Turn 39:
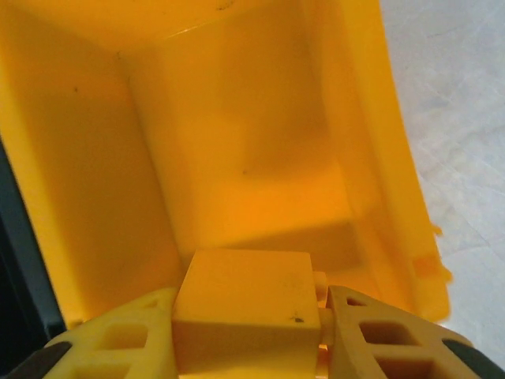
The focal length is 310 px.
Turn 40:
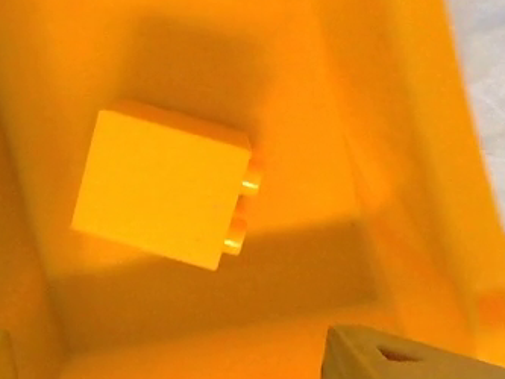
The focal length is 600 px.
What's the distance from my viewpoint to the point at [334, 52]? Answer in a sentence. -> Seen from the camera, the point at [334, 52] lies at a depth of 6.5 inches.
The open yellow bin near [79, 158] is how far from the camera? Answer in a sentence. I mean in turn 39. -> Seen from the camera, the open yellow bin near [79, 158] lies at a depth of 4.4 inches.
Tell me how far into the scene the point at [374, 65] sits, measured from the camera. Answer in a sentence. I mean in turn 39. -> Measured from the camera, the point at [374, 65] is 3.1 inches away.
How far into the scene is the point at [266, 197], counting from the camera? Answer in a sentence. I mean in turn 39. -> From the lens, the point at [266, 197] is about 6.4 inches away.
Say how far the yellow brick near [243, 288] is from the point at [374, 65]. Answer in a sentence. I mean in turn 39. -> The distance from the yellow brick near [243, 288] to the point at [374, 65] is 2.6 inches.
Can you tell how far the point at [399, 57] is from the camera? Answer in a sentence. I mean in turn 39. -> In camera coordinates, the point at [399, 57] has a depth of 5.8 inches.
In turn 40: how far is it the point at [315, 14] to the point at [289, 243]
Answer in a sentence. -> The estimated distance from the point at [289, 243] to the point at [315, 14] is 2.6 inches.
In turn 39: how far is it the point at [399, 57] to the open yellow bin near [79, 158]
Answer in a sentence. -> Taking depth into account, the point at [399, 57] and the open yellow bin near [79, 158] are 5.8 inches apart.
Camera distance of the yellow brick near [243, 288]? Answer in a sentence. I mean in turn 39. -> The picture puts the yellow brick near [243, 288] at a depth of 3.1 inches.
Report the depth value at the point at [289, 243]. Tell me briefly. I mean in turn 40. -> The point at [289, 243] is at a depth of 7.1 inches.
